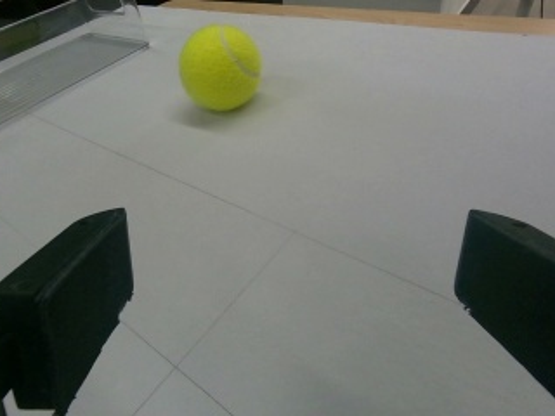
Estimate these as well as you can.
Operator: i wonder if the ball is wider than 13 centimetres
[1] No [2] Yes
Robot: [1] No
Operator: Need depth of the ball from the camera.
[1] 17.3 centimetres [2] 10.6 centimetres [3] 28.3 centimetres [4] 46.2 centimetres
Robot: [3] 28.3 centimetres
